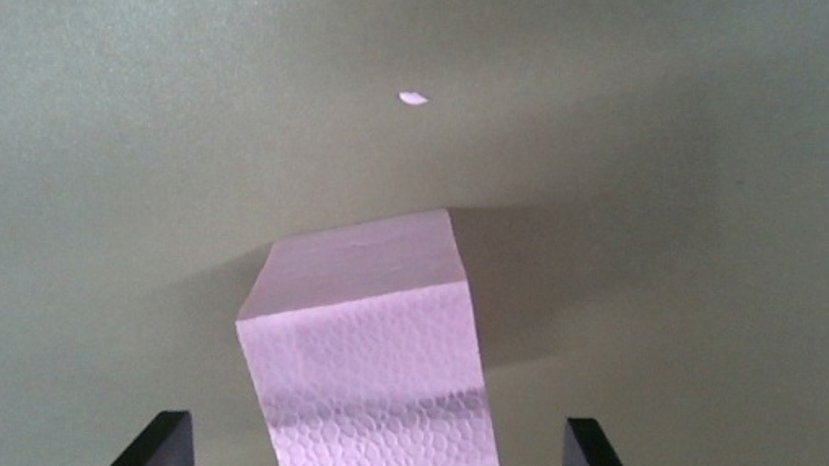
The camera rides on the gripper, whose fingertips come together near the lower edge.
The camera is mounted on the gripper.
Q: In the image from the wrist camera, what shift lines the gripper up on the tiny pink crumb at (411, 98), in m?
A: 0.008 metres to the right, 0.095 metres up
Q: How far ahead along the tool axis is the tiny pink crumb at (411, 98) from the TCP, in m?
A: 0.049 metres
